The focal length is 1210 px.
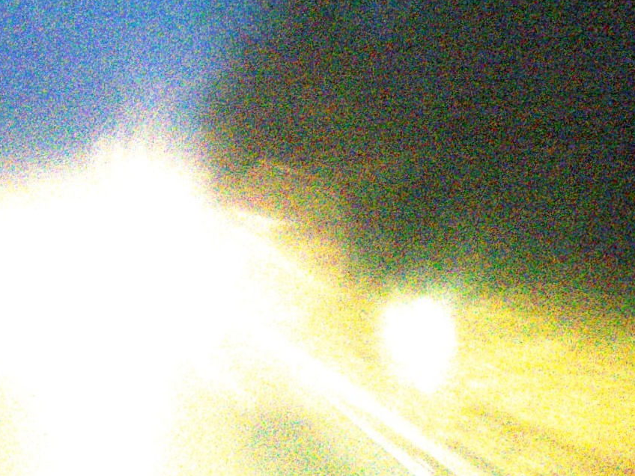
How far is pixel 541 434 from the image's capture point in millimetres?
9685

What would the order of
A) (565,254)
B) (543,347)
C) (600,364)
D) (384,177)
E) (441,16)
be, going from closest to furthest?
(600,364) < (543,347) < (565,254) < (441,16) < (384,177)

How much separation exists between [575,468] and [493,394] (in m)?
3.63

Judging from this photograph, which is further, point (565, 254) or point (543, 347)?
point (565, 254)

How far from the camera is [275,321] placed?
89.7 feet

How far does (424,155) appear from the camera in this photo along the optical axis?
3107cm

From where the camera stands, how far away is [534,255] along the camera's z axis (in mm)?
19742

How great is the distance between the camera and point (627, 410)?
9.50 metres

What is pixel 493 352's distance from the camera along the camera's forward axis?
1339 centimetres

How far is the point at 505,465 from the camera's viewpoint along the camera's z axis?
8769 mm

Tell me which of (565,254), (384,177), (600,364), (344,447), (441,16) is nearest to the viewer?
(344,447)

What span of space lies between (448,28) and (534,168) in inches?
146

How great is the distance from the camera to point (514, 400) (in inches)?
459

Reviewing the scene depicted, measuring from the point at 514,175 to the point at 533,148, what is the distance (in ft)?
3.54

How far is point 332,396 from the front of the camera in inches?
535

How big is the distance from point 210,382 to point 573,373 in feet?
15.9

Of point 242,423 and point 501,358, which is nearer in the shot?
point 242,423

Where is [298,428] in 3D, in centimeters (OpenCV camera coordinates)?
(-18, 165, 1100)

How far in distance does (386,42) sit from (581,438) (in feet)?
69.1

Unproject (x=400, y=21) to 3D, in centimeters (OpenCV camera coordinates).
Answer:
(171, -429, 2551)

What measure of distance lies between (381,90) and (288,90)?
716 centimetres

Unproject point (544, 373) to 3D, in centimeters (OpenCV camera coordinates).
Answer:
(212, 121, 1165)

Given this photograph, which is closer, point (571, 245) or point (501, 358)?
point (501, 358)
